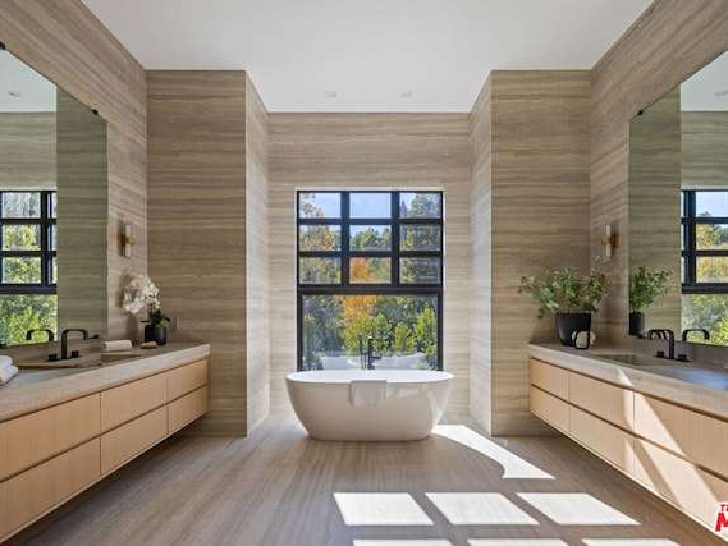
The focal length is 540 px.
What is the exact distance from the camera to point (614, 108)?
4110 millimetres

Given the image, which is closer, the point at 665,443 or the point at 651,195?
the point at 665,443

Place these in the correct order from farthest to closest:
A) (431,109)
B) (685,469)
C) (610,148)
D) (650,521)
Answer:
(431,109)
(610,148)
(650,521)
(685,469)

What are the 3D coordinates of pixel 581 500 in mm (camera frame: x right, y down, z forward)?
(1244, 1303, 3058)

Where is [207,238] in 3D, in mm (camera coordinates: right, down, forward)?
(-1318, -291, 4524)

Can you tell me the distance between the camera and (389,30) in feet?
12.6

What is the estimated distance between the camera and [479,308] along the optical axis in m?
5.03

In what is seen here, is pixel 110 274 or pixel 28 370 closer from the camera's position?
pixel 28 370

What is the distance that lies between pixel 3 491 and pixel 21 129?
1.89m

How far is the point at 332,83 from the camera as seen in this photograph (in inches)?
188

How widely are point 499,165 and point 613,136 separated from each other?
90 cm

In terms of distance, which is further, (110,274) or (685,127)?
(110,274)

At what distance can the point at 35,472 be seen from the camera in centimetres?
221

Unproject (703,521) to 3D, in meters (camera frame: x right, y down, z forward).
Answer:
(1.37, 1.00, 2.16)

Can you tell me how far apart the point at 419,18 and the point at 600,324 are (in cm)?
275

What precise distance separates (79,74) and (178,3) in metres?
0.80

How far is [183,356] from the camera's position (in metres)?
3.89

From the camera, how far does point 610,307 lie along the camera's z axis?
13.7 ft

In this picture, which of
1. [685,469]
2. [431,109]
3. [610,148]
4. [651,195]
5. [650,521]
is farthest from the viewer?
[431,109]

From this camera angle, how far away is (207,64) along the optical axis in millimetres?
4430

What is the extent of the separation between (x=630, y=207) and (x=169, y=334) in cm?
371

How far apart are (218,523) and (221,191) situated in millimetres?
2705

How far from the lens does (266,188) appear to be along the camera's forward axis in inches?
214
